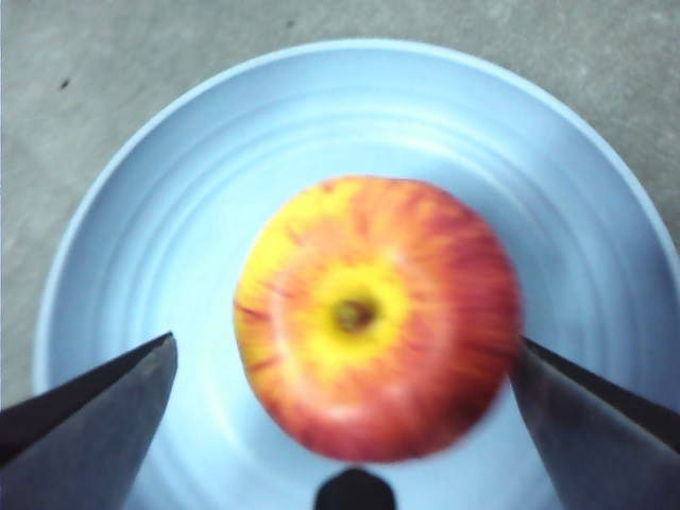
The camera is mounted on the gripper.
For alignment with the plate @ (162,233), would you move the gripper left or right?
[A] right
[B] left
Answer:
B
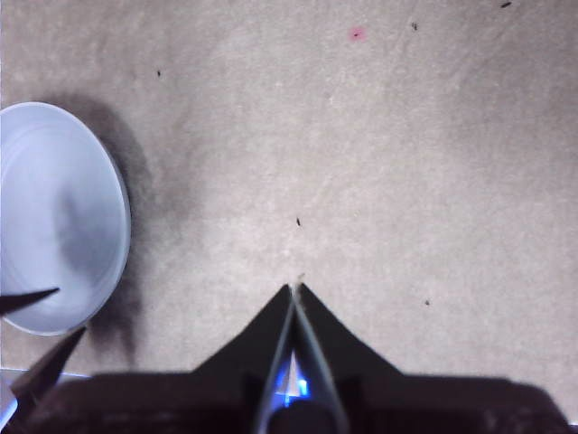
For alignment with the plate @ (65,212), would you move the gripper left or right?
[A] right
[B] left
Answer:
B
